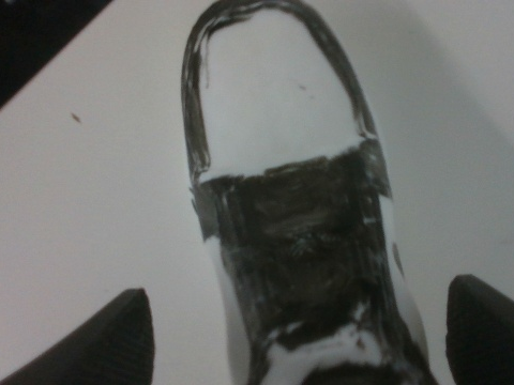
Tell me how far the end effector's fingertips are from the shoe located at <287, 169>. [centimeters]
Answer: 4.2 cm
